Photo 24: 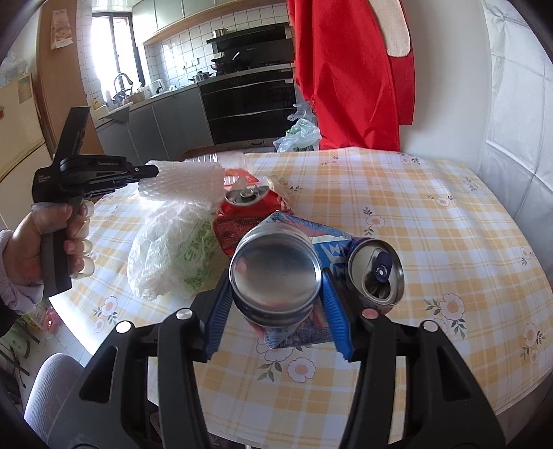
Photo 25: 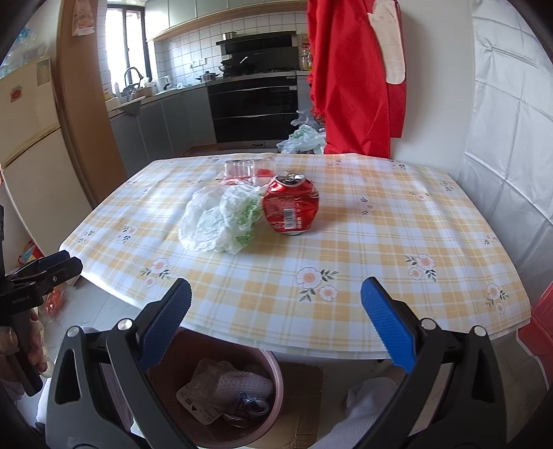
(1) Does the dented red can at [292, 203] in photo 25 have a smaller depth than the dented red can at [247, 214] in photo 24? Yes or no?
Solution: No
